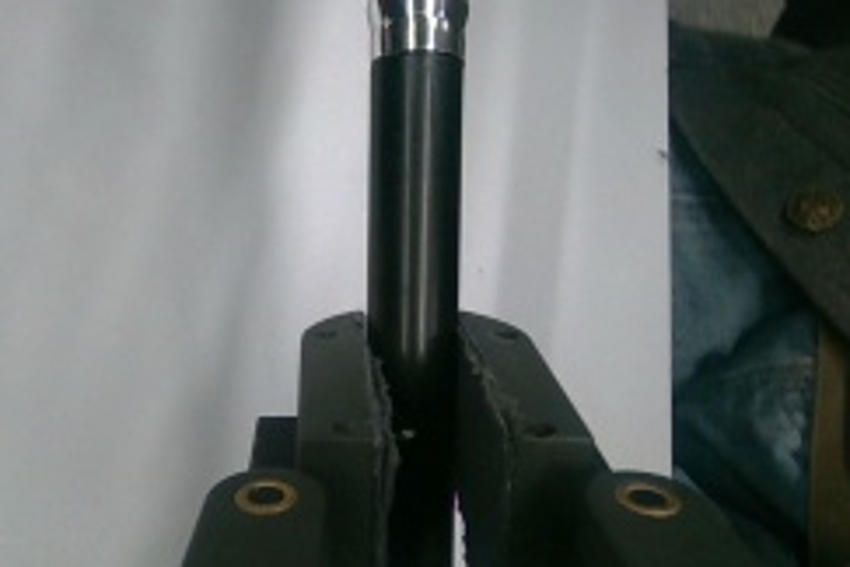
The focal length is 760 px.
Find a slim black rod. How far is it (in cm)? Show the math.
Location: (418, 75)
Endpoints: (373, 343), (457, 345)
Span in pixels = √((457 - 373)² + (345 - 343)²) = 84 px
True span ≈ 1.0 cm
Distance = focal length × true span / span in pixels = 760 × 1.0 / 84 = 9.0 cm
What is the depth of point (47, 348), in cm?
16.7
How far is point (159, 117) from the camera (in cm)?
18.7
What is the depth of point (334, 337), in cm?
9.8
